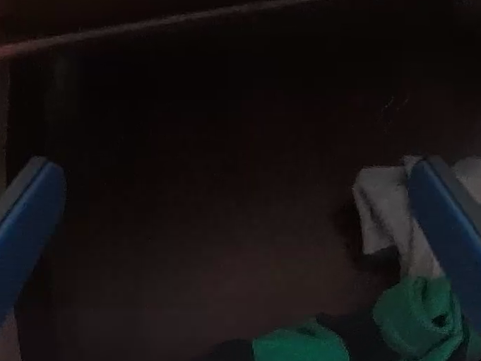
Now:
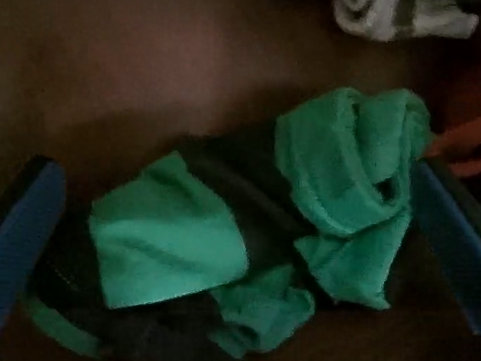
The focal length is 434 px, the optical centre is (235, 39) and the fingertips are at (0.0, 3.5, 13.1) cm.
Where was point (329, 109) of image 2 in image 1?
[407, 281]
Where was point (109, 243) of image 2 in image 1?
[262, 349]
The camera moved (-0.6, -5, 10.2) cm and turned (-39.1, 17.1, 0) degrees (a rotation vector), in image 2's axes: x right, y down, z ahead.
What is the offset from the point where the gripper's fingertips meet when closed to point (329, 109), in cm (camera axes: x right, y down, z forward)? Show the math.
Match in image 1: (407, 281)
Lens distortion: too large to triangulate
Depth by eye ≈ 13.2 cm
Right of the camera = (x − centre x) × depth ÷ focal length = (329 − 235) × 13.2 ÷ 434 = 2.9 cm
Down from the camera = (y − centre y) × depth ÷ focal length = (109 − 39) × 13.2 ÷ 434 = 2.1 cm
Offset = (right, down, depth) − fingertips = (2.9, 2.1, 13.2) − (0.0, 3.5, 13.1) = (2.9, -1.4, 0.1) cm
Would the fingertips close on that exact spot? maybe
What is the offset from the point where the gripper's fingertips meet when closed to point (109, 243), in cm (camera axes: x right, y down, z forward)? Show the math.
Match in image 1: (262, 349)
Lens distortion: too large to triangulate
Depth by eye ≈ 11.3 cm
Right of the camera ≈ -3.7 cm
Down from the camera ≈ 5.9 cm
Offset = (right, down, depth) − fingertips = (-3.7, 5.9, 11.3) − (0.0, 3.5, 13.1) = (-3.7, 2.4, -1.8) cm
Would the fingertips close on that exact spot? no
